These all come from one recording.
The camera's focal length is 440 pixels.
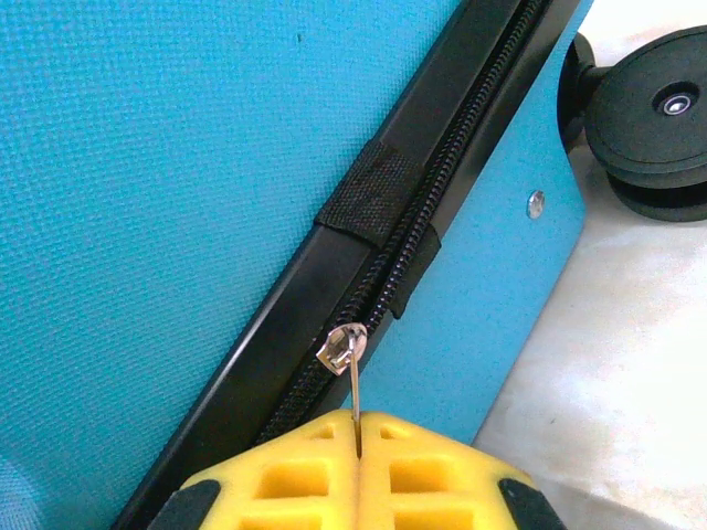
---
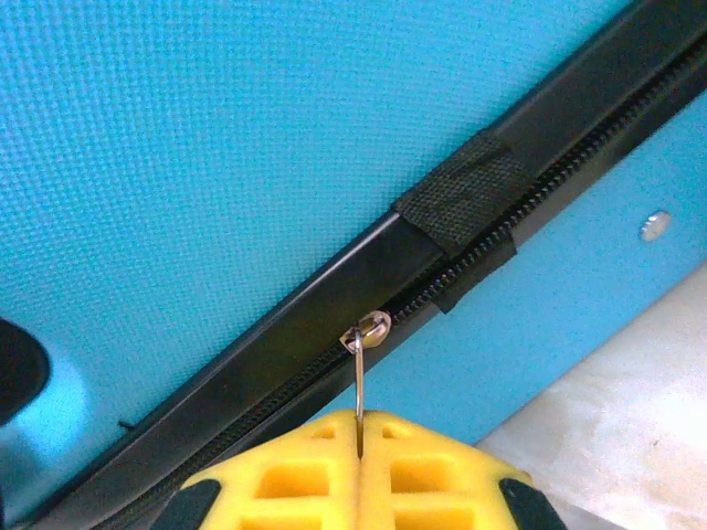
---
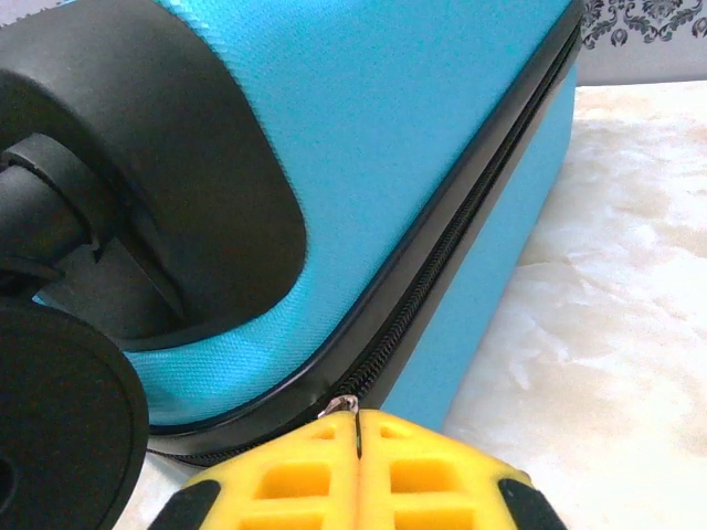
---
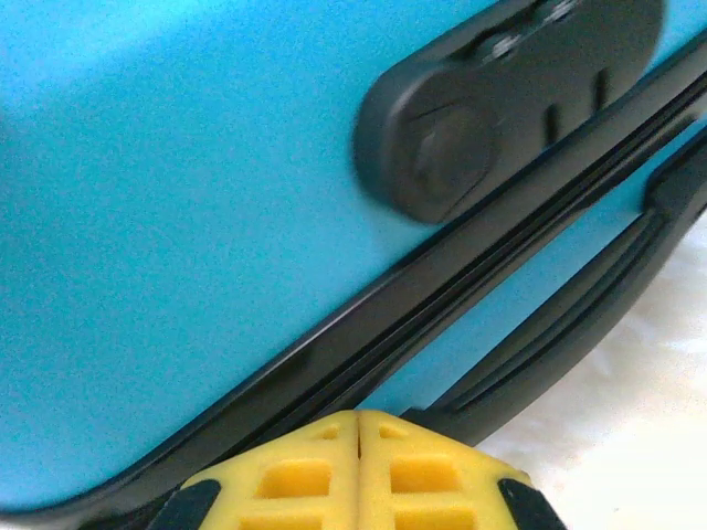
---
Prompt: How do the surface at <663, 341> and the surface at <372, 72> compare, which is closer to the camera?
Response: The surface at <372, 72>

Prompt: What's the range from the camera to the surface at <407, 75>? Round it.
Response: 7 cm

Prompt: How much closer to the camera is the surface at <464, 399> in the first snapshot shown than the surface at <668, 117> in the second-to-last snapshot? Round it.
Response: 19 cm

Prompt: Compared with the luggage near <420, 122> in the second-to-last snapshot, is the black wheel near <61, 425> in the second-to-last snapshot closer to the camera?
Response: Yes

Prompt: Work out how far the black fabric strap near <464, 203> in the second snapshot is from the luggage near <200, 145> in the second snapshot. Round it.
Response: 5 cm

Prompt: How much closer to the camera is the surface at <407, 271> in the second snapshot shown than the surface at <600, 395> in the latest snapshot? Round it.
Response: 10 cm

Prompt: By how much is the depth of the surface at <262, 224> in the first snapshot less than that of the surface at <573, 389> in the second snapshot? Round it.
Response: 8 cm

